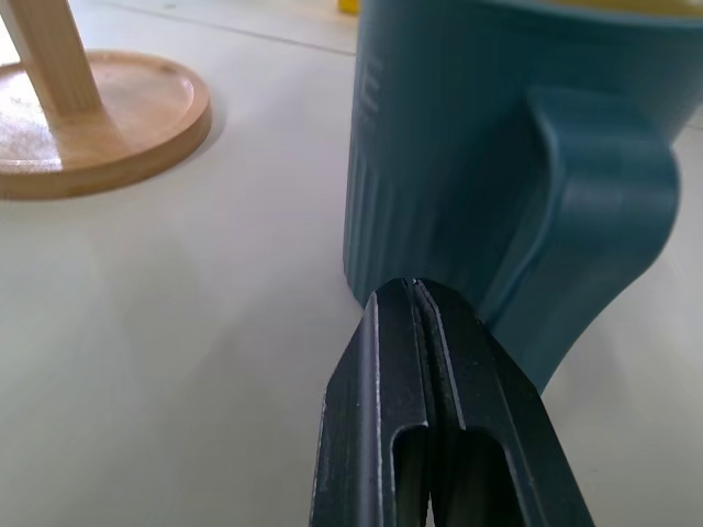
I need to know which of the spot at (x=267, y=323) and the spot at (x=101, y=423) is farther from the camera.
A. the spot at (x=267, y=323)
B. the spot at (x=101, y=423)
=> A.
What's the depth of the spot at (x=587, y=180) in this frame?
A. 6.2 centimetres
B. 3.9 centimetres
=> A.
Is the spot at (x=148, y=403) at a shallower depth than the spot at (x=89, y=264)?
A. No
B. Yes
=> B.
The spot at (x=37, y=187) or the spot at (x=78, y=365): which one is farther away from the camera?
A. the spot at (x=37, y=187)
B. the spot at (x=78, y=365)
=> A.
The spot at (x=101, y=423) is how far from the spot at (x=78, y=365)?
A. 1.0 centimetres
B. 2.1 centimetres
=> B.
